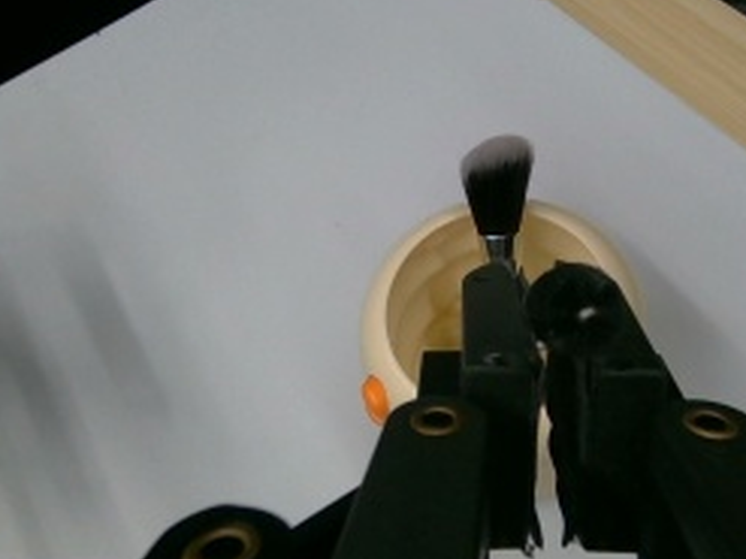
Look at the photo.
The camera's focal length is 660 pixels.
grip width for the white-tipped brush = 2.0 cm
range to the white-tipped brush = 22.3 cm
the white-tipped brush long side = 3.9 cm
